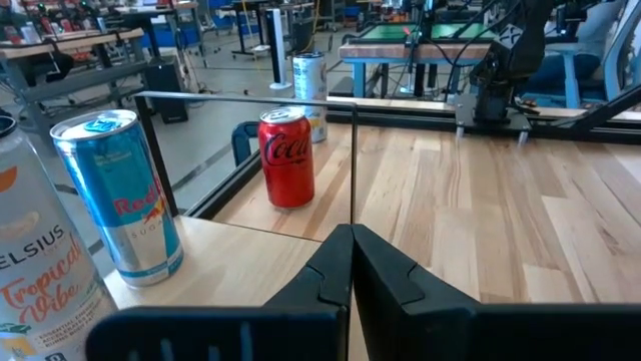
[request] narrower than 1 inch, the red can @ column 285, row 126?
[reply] no
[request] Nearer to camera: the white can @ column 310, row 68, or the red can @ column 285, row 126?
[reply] red can
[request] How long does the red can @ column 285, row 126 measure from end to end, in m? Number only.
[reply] 0.127
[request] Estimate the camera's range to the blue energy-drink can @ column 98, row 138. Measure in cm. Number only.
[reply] 20.8
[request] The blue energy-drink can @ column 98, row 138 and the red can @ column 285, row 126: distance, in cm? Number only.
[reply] 20.2
